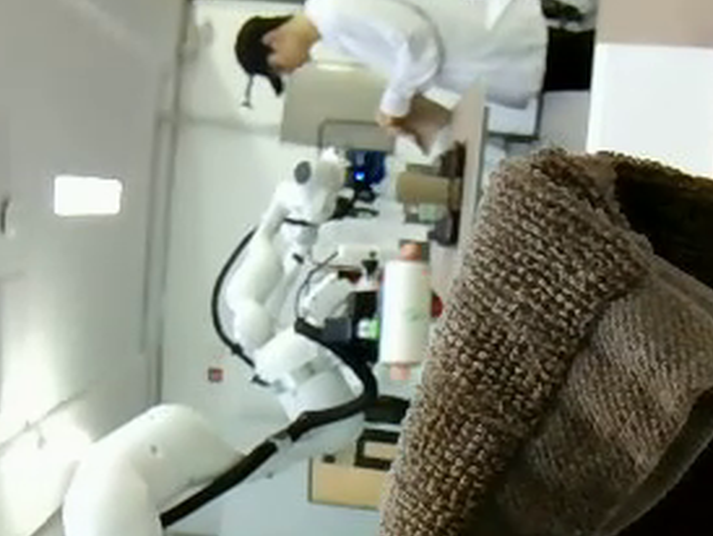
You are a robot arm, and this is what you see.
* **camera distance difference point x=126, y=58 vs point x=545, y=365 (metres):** 5.1
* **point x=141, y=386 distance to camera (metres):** 5.7
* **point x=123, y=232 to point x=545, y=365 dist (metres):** 5.4
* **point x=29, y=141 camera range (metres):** 4.0
